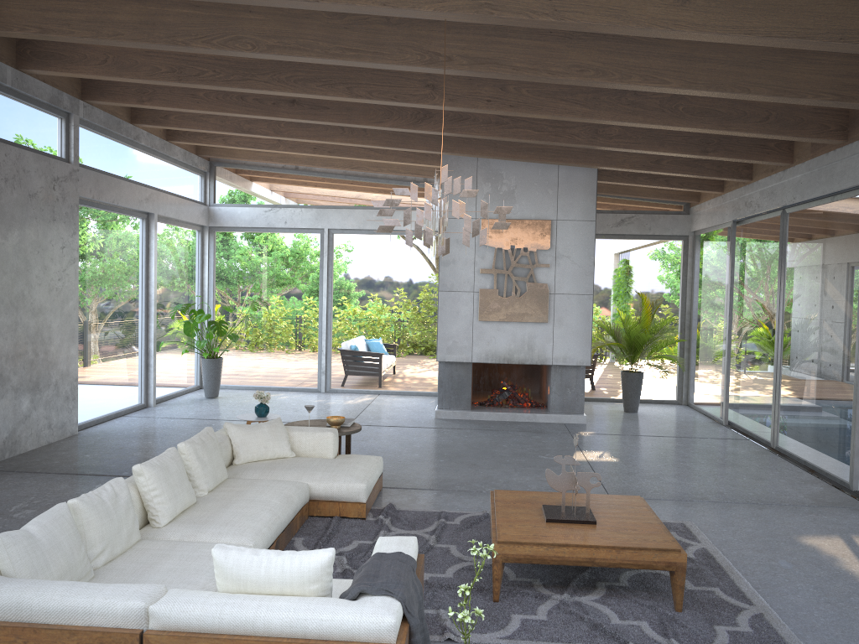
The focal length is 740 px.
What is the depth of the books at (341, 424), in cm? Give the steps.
Opposite edges: (326, 422), (355, 423)
True size: about 27.0 cm
Size in pixels = sqrt((355 - 326)^2 + (423 - 422)^2) = 29 px
Depth = focal length * true size / size in pixels = 740 * 27.0 / 29 = 689.0 cm
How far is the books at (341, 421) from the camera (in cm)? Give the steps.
Opposite edges: (326, 421), (354, 421)
True size: about 26.4 cm
Size in pixels = 354 - 326 = 28 px
Depth = focal length * true size / size in pixels = 740 * 26.4 / 28 = 697.7 cm
